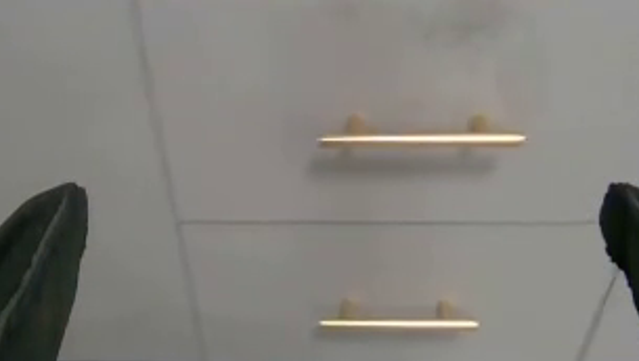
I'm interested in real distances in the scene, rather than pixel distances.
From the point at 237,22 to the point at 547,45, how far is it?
8.84 inches

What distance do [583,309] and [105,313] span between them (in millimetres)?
506

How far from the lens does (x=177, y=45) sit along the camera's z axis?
1.645ft

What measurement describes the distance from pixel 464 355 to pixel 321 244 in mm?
244

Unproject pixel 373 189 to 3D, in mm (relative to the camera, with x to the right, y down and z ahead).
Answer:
(47, 9, 601)

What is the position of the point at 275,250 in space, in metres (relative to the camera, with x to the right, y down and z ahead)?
(-0.043, 0.067, 0.653)

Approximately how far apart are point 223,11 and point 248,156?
132 millimetres

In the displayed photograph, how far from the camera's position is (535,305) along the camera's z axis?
715 millimetres

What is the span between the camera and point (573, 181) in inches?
23.59

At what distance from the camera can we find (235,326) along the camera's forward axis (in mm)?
726

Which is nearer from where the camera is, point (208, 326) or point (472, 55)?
point (472, 55)

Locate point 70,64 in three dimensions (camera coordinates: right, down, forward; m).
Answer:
(-0.188, -0.087, 0.516)

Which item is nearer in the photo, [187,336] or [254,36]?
[254,36]

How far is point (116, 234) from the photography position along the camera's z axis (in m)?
0.640

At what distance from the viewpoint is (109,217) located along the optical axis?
0.625m

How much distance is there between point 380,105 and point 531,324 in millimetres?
342

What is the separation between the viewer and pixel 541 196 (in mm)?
611

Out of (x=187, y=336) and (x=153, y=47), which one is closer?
(x=153, y=47)

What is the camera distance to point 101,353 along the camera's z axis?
2.538 feet

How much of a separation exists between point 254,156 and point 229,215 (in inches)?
2.95

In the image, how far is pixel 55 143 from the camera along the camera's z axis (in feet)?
1.861
